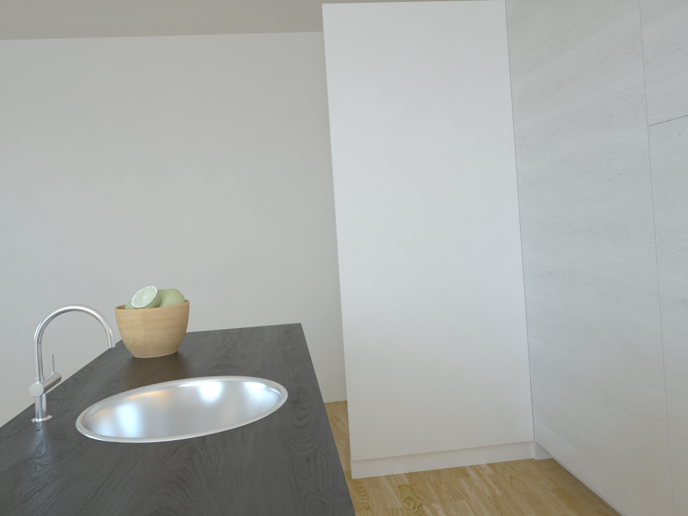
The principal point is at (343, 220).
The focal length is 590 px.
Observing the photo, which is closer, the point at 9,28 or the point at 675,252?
the point at 675,252

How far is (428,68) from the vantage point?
120 inches

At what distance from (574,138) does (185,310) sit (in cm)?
174

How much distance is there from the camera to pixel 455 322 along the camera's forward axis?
10.0ft

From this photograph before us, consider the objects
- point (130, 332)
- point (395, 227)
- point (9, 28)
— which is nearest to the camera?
point (130, 332)

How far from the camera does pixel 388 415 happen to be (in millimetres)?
3003

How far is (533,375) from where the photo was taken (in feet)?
10.0

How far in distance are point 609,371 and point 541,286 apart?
0.62m

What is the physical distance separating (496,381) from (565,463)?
49 cm

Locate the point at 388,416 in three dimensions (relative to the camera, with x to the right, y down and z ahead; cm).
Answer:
(23, 99, 300)

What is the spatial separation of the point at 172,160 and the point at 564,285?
110 inches

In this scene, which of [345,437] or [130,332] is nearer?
[130,332]

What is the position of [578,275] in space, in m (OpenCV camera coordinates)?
(1.00, 0.24, 2.53)

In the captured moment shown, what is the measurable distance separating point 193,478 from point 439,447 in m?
2.46

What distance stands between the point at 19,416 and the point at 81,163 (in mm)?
3307

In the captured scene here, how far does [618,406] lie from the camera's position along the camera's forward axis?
229 cm

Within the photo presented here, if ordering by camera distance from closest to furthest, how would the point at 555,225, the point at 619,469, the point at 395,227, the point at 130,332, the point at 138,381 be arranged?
the point at 138,381, the point at 130,332, the point at 619,469, the point at 555,225, the point at 395,227

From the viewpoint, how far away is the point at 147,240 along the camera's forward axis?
4193 mm

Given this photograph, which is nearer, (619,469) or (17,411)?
(619,469)

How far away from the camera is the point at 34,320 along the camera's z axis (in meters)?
4.10

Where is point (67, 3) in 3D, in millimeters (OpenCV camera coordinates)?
(-1643, -1292, 3533)

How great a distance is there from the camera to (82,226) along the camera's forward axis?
4.14m

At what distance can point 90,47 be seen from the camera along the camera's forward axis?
13.7 feet
